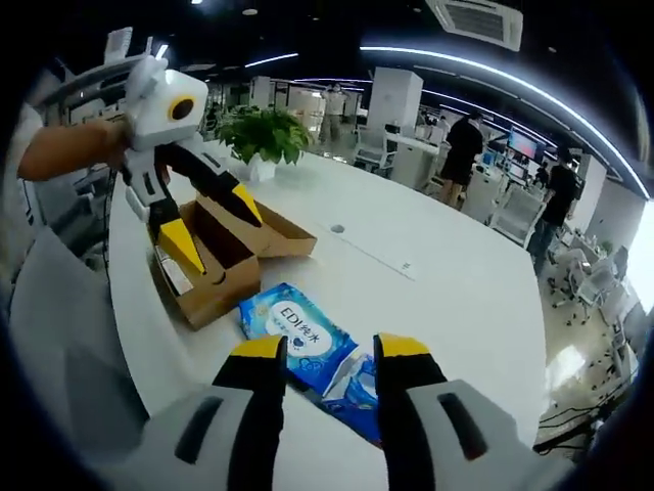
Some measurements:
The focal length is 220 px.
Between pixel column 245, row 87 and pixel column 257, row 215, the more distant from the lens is pixel column 245, row 87.
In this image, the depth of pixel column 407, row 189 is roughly 97.5cm.
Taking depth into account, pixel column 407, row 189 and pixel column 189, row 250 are 100.4cm apart.
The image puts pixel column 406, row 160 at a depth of 277.0cm.
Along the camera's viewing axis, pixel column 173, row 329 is 28.3cm out.
